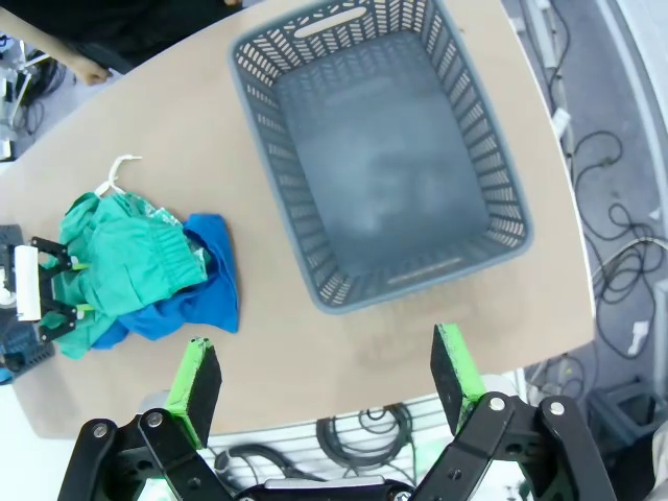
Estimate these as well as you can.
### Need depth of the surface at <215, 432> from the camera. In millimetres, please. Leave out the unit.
553

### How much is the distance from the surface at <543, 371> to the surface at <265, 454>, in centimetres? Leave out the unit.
114.3

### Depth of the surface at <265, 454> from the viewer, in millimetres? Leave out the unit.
699

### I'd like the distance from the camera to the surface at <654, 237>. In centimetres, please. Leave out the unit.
115.6

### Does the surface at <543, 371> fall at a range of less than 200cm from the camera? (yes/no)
Yes.

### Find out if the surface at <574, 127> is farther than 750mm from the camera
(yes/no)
Yes.

